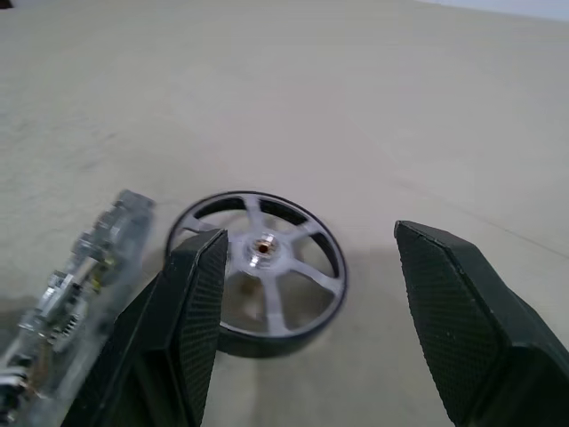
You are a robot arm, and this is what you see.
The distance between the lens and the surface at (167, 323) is 61 mm.
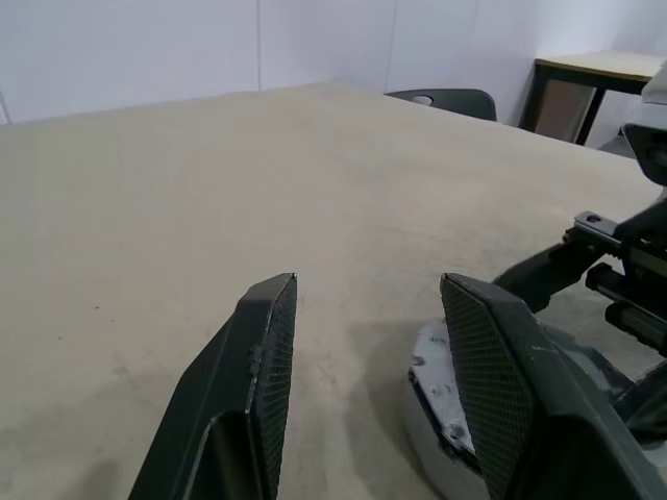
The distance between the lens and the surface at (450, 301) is 101 mm.
